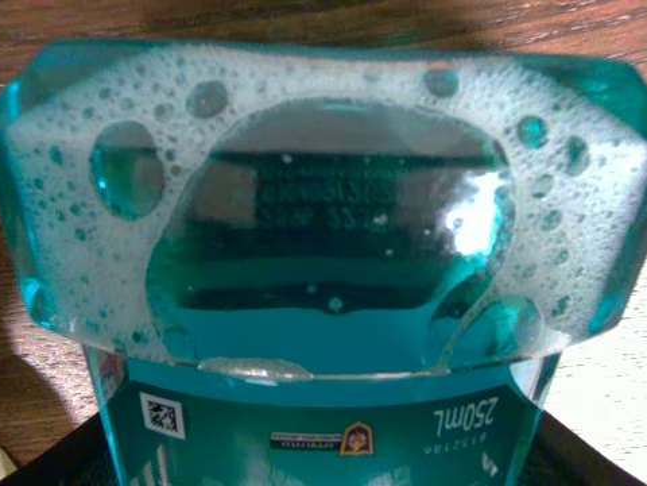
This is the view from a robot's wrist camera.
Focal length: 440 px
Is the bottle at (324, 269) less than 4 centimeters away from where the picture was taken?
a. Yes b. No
b
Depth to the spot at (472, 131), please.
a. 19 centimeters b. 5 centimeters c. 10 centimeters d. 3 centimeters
b
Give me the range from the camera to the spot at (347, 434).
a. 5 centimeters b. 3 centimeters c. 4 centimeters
a
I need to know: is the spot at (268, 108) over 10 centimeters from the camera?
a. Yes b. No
b
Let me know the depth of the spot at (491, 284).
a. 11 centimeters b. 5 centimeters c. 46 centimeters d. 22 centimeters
b
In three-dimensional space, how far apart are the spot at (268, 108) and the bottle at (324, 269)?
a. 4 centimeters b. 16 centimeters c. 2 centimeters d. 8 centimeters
c
